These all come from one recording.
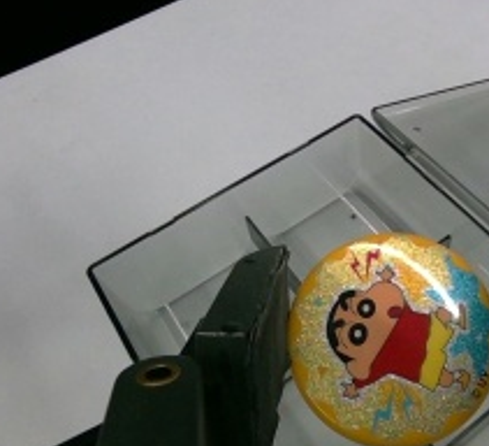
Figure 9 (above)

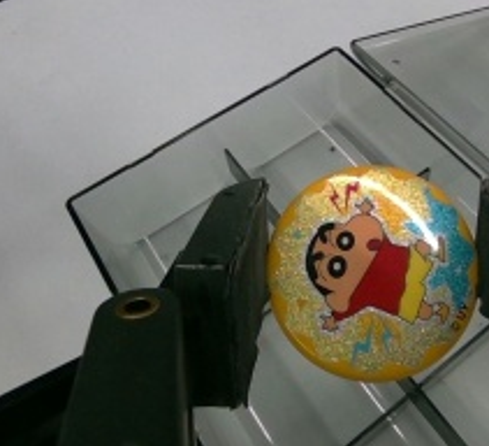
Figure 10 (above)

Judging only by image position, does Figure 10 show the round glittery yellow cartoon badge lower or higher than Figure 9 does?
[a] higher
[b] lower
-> a
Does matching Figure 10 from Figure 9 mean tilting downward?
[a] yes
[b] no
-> a
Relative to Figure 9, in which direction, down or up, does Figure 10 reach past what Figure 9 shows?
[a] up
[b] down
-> b
